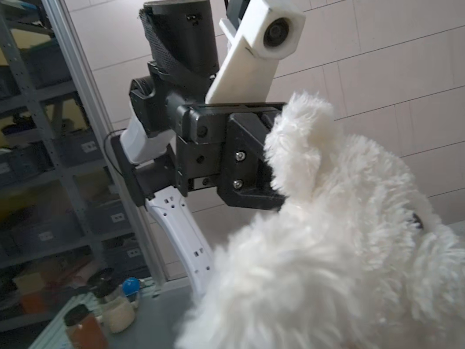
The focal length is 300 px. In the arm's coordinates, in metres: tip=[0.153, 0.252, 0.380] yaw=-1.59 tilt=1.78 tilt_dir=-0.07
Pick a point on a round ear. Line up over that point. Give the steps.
Round ear: at (303, 132)
Where the gripper would land: (271, 331)
Offset right in the picture ≈ 0.025 m
Offset up in the picture ≈ 0.056 m
Picture right, in the arm's axes = (cos(yaw), sin(yaw)) = (cos(-1.59), sin(-1.59)) = (-0.019, -1.000)
Picture up, in the arm's axes = (-sin(yaw), cos(yaw)) = (1.000, -0.019)
Move = offset right · picture right + offset up · picture up = 0.025 · (-0.019, -1.000) + 0.056 · (1.000, -0.019) = (0.056, -0.026) m
New position = tip + move = (0.153, 0.252) + (0.056, -0.026) = (0.209, 0.226) m
Distance to move = √(0.056² + (-0.026)²) = 0.062 m
Lined up before moving (within 0.02 m)? 0.062 ≥ 0.02, so no
